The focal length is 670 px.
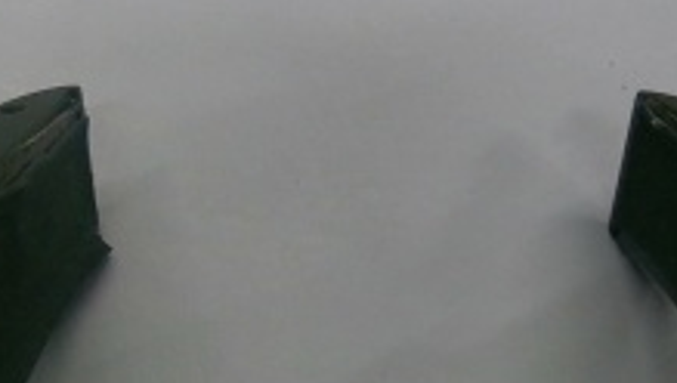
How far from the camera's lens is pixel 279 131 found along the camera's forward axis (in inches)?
4.47

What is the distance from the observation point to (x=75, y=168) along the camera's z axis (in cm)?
8.8

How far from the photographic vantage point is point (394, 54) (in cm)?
11.9

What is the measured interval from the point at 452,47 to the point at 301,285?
5.1cm

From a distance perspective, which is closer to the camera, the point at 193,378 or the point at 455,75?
the point at 193,378

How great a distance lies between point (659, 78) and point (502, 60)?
0.093 feet

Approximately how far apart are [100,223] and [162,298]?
1.7 centimetres

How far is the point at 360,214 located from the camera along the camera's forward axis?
10.9 cm

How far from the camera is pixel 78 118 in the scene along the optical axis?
90 mm

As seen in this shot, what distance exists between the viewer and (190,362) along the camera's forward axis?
96mm

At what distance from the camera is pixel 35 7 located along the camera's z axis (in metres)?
0.120

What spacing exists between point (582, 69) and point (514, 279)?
0.042m

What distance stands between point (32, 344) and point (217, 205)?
0.123ft

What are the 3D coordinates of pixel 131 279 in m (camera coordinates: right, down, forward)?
(-0.032, 0.013, 0.101)

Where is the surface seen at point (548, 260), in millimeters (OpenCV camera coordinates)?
(33, 11, 107)

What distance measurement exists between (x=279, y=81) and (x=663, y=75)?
0.069 metres

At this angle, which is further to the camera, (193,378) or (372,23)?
(372,23)

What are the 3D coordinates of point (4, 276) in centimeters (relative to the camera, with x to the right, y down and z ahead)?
(-3.6, 0.9, 7.1)

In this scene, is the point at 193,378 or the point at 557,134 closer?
the point at 193,378

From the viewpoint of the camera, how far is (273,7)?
0.405 feet

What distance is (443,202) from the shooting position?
11.1 centimetres
